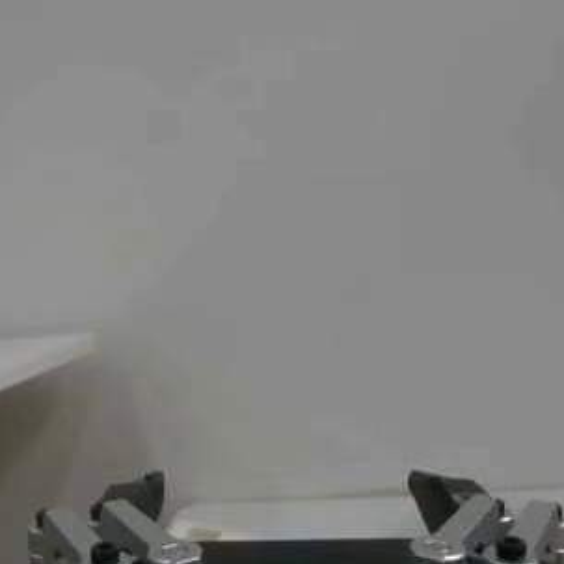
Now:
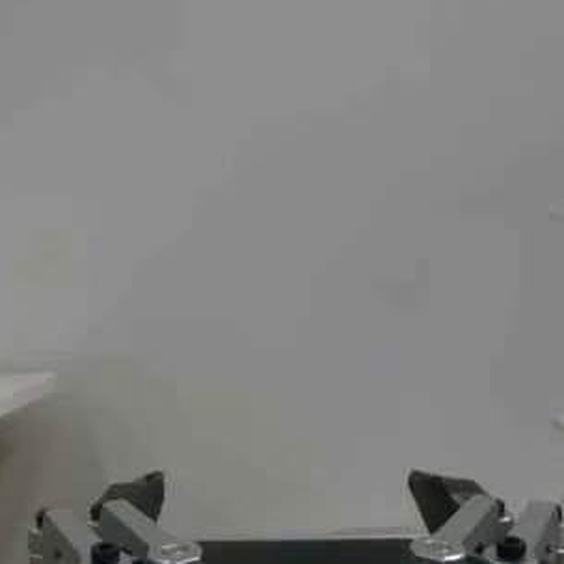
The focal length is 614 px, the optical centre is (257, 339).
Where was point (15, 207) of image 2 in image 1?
[52, 167]
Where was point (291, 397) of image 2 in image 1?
[330, 356]
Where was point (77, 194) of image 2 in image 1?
[113, 152]
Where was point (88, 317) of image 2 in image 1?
[125, 277]
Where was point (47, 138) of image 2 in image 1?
[82, 96]
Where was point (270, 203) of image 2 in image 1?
[309, 158]
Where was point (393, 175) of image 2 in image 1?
[436, 126]
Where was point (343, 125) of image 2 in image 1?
[384, 74]
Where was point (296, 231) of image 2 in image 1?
[336, 186]
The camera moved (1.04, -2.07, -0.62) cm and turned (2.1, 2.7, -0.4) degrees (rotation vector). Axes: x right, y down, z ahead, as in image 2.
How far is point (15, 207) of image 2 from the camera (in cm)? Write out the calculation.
Same point in image 1: (52, 167)
Lens distortion: small
Without the rotation = (52, 167) rotated by (-2.1, -2.7, 0.4) degrees = (23, 187)
Shift in y = 187 - 207 = -20 px
Pixels from centre = 187 - 339 = -152 px
Depth = (focal length * move down - pixels from centre * move ahead) / shift = (614 * (-2.07) - (-152) * (-0.62)) / (-20) = (-1270.98 - 94.24) / (-20) = -1365.22 / (-20) = 68.3 cm
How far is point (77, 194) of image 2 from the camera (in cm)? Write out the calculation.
Same point in image 1: (113, 152)
Lens distortion: small
Without the rotation = (113, 152) rotated by (-2.1, -2.7, 0.4) degrees = (85, 173)
Shift in y = 173 - 194 = -21 px
Pixels from centre = 173 - 339 = -166 px
Depth = (focal length * move down - pixels from centre * move ahead) / shift = (614 * (-2.07) - (-166) * (-0.62)) / (-21) = (-1270.98 - 102.92) / (-21) = -1373.9 / (-21) = 65.4 cm
